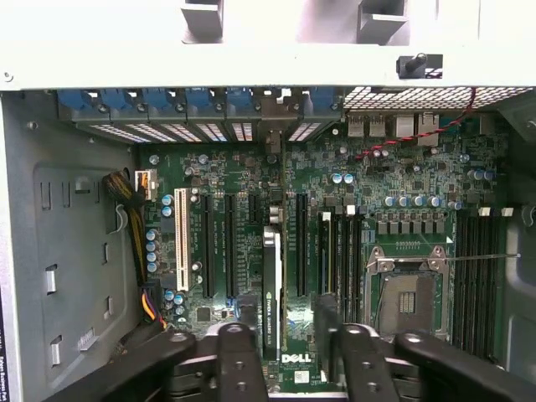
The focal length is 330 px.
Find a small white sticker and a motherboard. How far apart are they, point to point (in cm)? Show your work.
Small white sticker: pixel (300, 376), depth ≈ 29.8 cm
Motherboard: pixel (388, 232), depth ≈ 28.7 cm
Offset across the image ≈ 15.2 cm
Depth offset = 29.8 - 28.7 = 1.1 cm
Total distance = sqrt(offset across the image^2 + depth offset^2) = sqrt(15.2^2 + 1.1^2) = 15.2 cm
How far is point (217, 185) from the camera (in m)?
0.284
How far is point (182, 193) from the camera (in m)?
0.269
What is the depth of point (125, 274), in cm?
25.9
